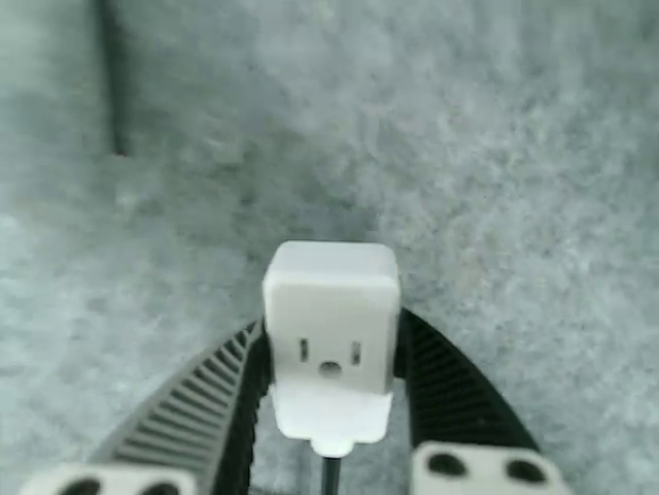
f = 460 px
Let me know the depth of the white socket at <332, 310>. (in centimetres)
About 10.6 centimetres from the camera.

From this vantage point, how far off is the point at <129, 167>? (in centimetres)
The point at <129, 167> sits about 13.9 centimetres away.

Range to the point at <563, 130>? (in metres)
Looks like 0.129 metres.

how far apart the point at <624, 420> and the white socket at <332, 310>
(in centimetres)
My estimate is 12.2 centimetres.

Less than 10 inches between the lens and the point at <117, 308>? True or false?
True

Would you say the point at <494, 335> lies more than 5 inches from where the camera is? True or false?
True

